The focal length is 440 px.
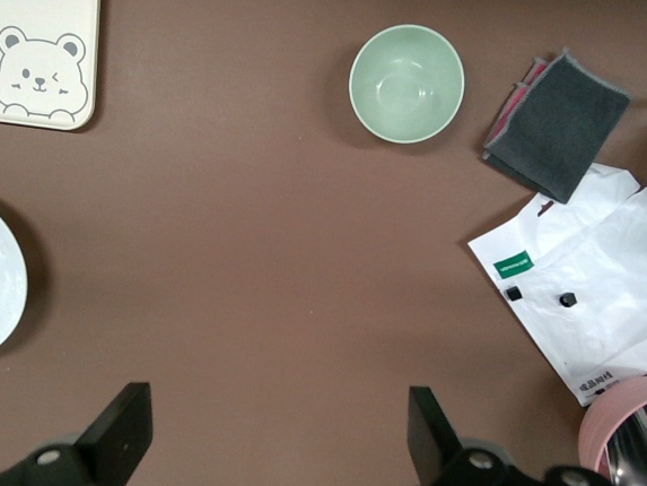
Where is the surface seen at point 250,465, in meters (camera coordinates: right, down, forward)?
(-0.099, 0.299, 0.587)

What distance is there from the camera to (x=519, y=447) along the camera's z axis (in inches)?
22.83

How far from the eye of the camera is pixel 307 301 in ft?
1.804

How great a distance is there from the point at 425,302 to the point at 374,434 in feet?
0.624

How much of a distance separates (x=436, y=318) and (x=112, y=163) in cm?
44.4

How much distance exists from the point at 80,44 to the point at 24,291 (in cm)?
30.2

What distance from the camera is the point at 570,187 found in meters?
0.510

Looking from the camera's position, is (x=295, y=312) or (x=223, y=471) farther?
(x=223, y=471)

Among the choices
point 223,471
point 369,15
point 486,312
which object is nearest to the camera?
point 369,15

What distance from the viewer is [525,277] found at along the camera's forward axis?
0.534m

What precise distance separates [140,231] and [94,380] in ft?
0.699

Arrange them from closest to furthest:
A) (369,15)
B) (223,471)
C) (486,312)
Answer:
(369,15), (486,312), (223,471)

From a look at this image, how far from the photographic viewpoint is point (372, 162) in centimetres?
52.3

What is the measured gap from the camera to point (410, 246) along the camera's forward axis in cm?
53.8

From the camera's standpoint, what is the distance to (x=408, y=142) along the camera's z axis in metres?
0.519

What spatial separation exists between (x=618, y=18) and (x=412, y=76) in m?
0.242

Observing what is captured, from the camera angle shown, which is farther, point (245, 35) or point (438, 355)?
point (438, 355)

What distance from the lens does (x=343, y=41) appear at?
501 mm

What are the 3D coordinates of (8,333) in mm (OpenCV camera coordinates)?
(-386, 111, 522)

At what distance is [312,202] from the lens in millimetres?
531

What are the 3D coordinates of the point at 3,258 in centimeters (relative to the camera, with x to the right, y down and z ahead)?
(-39.8, 1.9, 52.9)

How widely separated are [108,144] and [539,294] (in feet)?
1.824

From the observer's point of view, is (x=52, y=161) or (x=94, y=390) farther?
(x=94, y=390)
